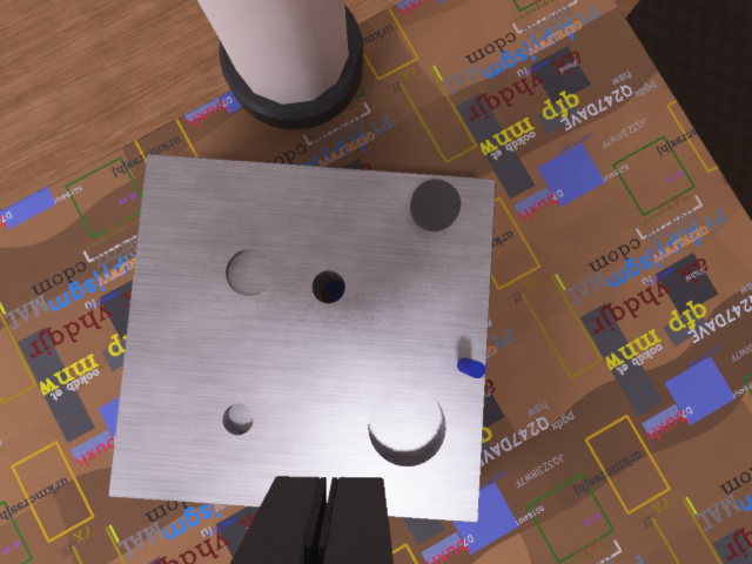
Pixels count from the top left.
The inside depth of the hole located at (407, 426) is 1.7 cm.
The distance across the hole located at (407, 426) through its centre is 4.1 cm.
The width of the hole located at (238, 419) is 1.6 cm.
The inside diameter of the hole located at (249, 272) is 2.5 cm.
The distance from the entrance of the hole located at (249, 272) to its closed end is 0.5 cm.
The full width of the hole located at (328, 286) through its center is 1.8 cm.
